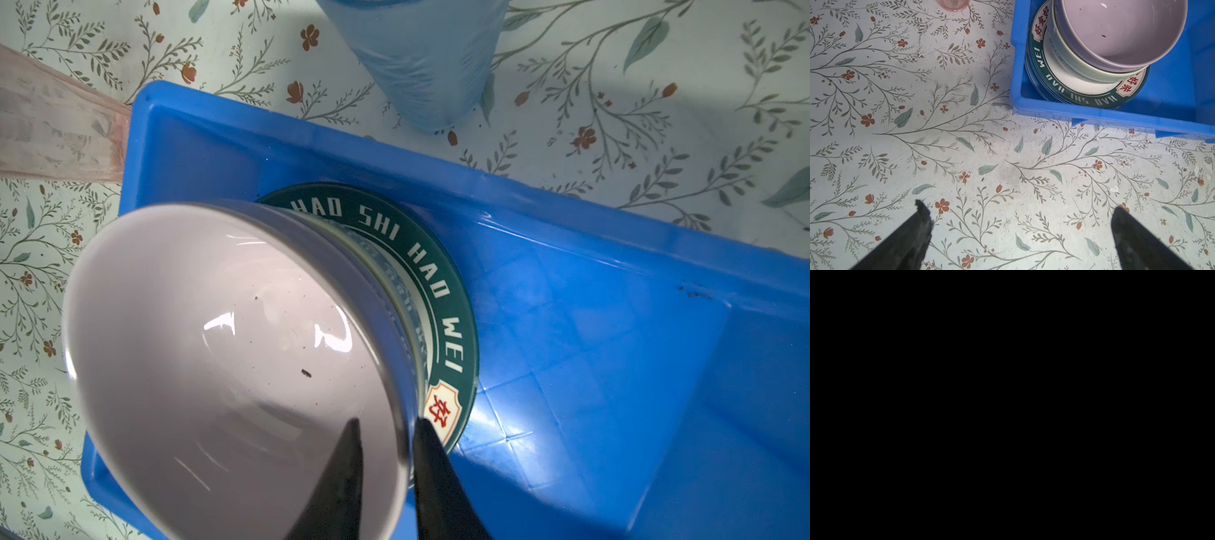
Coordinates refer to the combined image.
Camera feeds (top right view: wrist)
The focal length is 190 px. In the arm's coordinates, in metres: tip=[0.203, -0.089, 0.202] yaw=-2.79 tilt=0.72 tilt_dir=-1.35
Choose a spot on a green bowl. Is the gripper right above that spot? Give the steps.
Green bowl: at (1062, 59)
Spot straight below the gripper: (1002, 182)
Gap right in the picture ≈ 0.075 m
Gap up in the picture ≈ 0.152 m
Picture right, in the arm's axes = (cos(yaw), sin(yaw)) = (cos(-2.79), sin(-2.79)) = (-0.939, -0.344)
Picture up, in the arm's axes = (-sin(yaw), cos(yaw)) = (0.344, -0.939)
Move = gap right × picture right + gap up × picture up = 0.075 × (-0.939, -0.344) + 0.152 × (0.344, -0.939) = (-0.018, -0.169) m
Target = tip + move = (0.203, -0.089) + (-0.018, -0.169) = (0.185, -0.258) m
Distance to move = √((-0.018)² + (-0.169)²) = 0.170 m
Lined up (within 0.02 m)? 0.170 ≥ 0.02, so no
